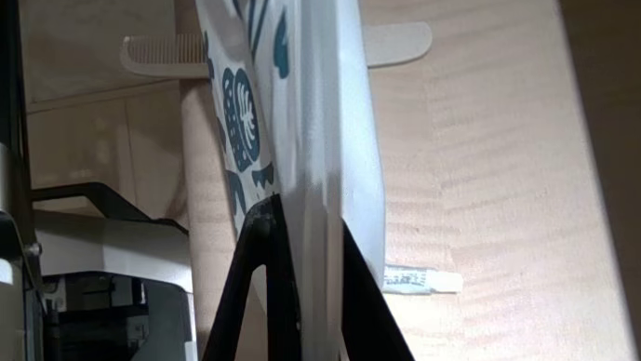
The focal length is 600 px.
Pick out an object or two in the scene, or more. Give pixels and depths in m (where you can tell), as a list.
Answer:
- small white sachet [424, 279]: 0.293 m
- white comb [153, 54]: 0.324 m
- bag [286, 40]

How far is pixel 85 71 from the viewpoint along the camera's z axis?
118.8 centimetres

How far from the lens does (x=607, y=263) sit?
0.311 meters

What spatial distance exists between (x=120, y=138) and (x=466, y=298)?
3.181 feet

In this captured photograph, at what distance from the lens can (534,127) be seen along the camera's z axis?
33.0 centimetres

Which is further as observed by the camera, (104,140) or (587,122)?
(104,140)

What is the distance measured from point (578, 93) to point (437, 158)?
82mm

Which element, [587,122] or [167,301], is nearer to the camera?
[587,122]

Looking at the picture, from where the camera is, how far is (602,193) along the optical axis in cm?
32.1

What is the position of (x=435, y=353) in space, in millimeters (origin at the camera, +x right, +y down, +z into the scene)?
(55, 84, 293)

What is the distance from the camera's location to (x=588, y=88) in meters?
0.338

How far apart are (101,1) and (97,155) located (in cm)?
34.4

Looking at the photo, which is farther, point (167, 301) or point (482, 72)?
point (167, 301)

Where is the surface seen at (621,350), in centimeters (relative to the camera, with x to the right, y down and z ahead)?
(14.3, 8.2, 29.9)

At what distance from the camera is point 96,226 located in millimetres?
829

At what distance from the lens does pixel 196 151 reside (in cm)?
32.9

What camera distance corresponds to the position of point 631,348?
30.0cm

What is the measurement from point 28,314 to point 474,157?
1.022 feet
